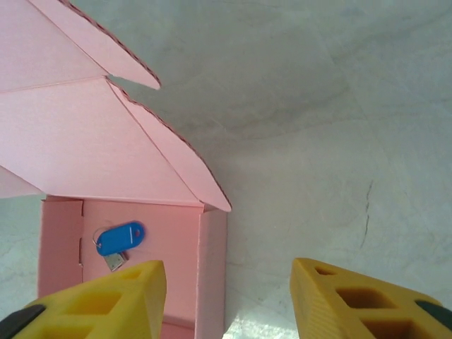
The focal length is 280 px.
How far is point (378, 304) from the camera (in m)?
0.067
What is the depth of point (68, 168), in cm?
17.7
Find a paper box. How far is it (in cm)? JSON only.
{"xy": [80, 144], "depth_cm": 14.7}
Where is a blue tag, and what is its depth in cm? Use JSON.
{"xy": [118, 239], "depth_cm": 24.2}
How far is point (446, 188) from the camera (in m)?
0.169
